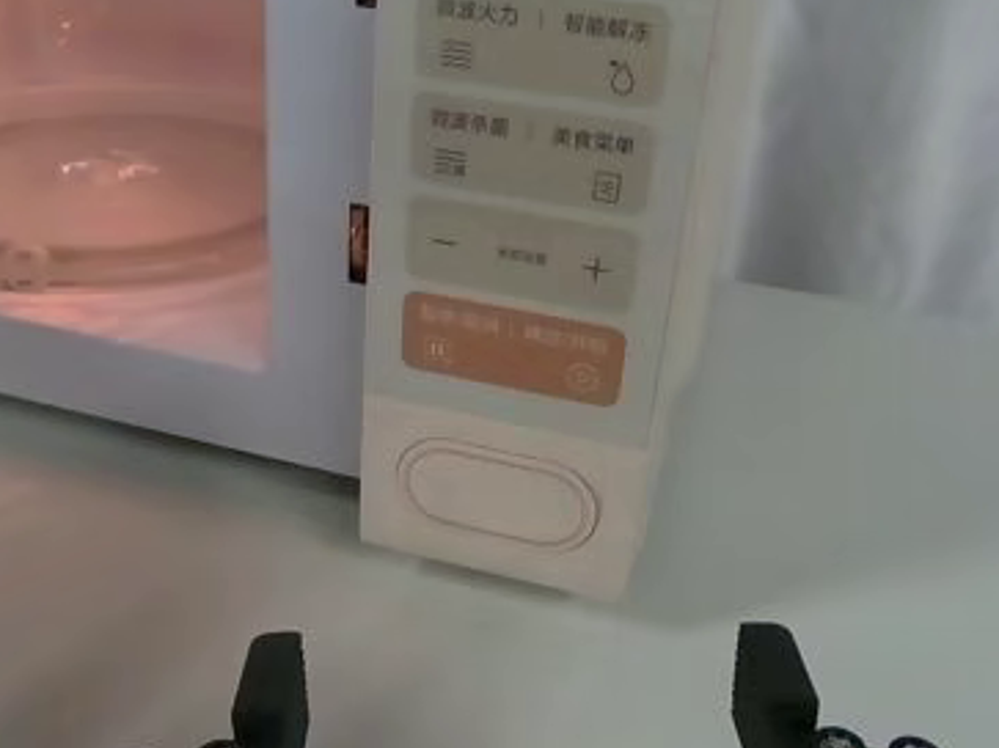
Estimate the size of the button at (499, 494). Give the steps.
Actual span ≈ 5.6 cm
Opposite edges: (399, 473), (596, 515)
Span in the image = √((596 − 399)² + (515 − 473)²) = 201 px
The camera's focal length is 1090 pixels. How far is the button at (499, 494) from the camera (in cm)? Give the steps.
Distance = focal length × actual span / span in the image = 1090 × 5.6 / 201 = 30.4 cm
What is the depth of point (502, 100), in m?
0.256
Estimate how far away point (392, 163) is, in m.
0.270
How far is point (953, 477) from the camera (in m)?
0.405
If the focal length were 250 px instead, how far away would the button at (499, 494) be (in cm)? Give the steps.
Distance = focal length × actual span / span in the image = 250 × 5.6 / 201 = 7.0 cm
